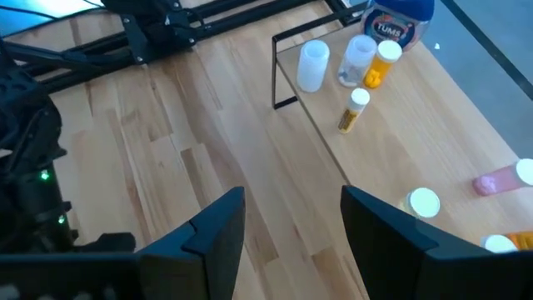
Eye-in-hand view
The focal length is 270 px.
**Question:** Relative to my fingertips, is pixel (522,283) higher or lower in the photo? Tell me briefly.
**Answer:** Pixel (522,283) is lower in the photo.

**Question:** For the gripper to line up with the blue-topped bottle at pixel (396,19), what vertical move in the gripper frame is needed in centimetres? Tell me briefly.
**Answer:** Estimate: 8.9 centimeters up.

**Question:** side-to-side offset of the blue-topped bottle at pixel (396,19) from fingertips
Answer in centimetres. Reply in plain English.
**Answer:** For the blue-topped bottle at pixel (396,19): 13.4 centimeters to the right.

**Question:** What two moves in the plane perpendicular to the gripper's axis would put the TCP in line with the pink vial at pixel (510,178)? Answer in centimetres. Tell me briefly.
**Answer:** You'd move 21.9 centimeters to the right and 6.0 centimeters down.

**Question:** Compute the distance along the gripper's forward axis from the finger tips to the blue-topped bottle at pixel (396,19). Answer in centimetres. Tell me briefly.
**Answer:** Around 24.8 centimeters to go.

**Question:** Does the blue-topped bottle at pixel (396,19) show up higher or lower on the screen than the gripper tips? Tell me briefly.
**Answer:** In the picture, the blue-topped bottle at pixel (396,19) appears higher than the gripper tips.

